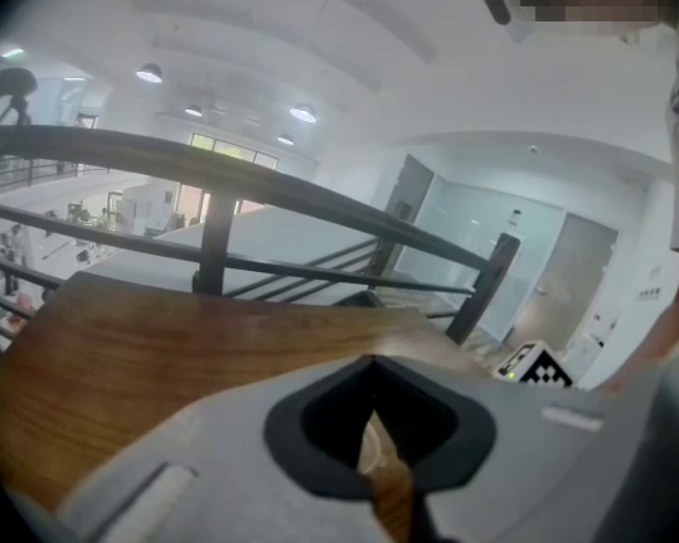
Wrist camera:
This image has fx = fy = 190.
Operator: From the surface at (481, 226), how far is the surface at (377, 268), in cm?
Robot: 245.7 centimeters.
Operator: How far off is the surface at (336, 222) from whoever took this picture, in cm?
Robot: 53.2 centimeters.
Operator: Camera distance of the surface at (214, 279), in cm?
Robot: 46.3 centimeters.
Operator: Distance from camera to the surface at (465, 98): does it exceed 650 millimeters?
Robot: Yes.
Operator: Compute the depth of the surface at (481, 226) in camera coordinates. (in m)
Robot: 3.129 meters.
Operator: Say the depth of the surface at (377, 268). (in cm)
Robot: 281.4 centimeters.
